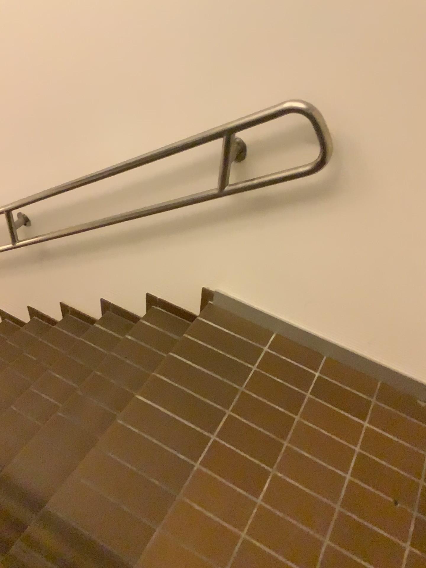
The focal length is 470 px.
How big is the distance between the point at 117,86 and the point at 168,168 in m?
0.31

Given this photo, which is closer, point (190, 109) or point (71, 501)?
point (71, 501)

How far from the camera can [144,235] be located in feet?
6.27

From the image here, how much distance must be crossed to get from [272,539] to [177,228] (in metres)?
1.08

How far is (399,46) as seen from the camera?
1.08 meters

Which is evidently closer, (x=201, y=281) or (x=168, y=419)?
(x=168, y=419)

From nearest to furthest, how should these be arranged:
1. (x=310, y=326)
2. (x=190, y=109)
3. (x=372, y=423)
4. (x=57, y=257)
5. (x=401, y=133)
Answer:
(x=401, y=133)
(x=190, y=109)
(x=372, y=423)
(x=310, y=326)
(x=57, y=257)

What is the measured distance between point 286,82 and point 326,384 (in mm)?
1023

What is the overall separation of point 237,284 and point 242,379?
1.19 ft

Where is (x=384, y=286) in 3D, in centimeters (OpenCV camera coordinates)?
(54, 3, 148)

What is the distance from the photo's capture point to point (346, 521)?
1.34 m

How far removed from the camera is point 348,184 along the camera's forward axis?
1341 millimetres

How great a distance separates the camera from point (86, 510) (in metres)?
1.29

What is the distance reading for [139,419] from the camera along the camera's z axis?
1517mm

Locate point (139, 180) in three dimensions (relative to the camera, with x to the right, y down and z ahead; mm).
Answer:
(-268, -364, 1736)

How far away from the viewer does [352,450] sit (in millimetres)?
1502

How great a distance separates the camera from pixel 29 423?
1889 millimetres

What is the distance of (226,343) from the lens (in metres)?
1.78

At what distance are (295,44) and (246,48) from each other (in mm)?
139

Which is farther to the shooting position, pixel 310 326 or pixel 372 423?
pixel 310 326

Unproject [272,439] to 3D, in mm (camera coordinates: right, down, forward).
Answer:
(194, 516, 1500)

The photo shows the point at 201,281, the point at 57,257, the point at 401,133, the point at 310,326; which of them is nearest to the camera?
the point at 401,133

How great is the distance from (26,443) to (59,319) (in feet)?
3.16
